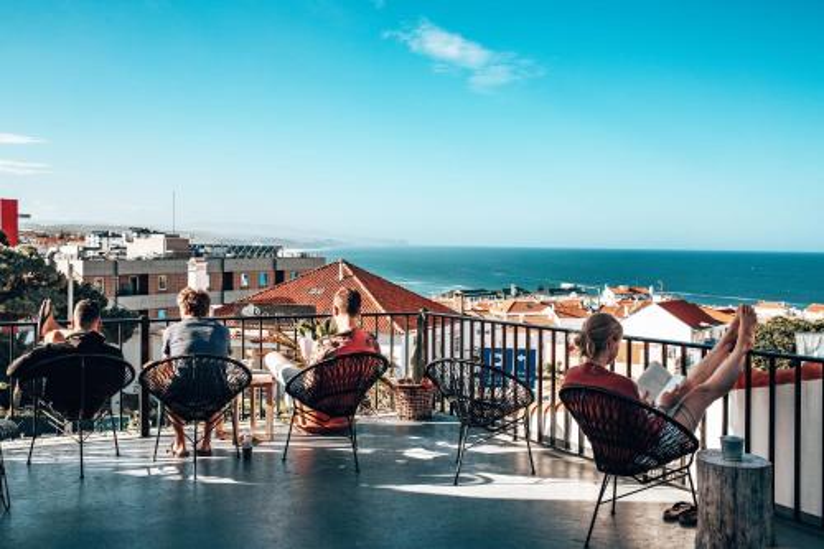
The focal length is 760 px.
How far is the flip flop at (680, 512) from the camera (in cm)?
403.9
